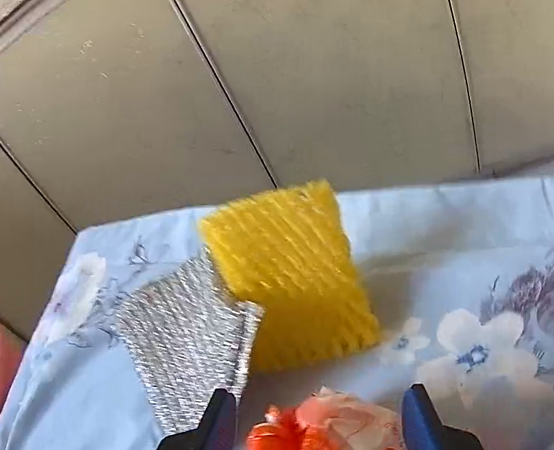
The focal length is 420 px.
1. does the spot at <285, 195> exceed 0.08 m in distance from the camera
Yes
2. Please tell me the depth of the spot at <473, 46> as seen from the camera. No need to be exact. Tell me briefly.
0.63 m from the camera.
3. Which of the spot at <143, 434> or the spot at <101, 340> is the shorter distance from the camera? Tell me briefly.
I'd say the spot at <143, 434>.
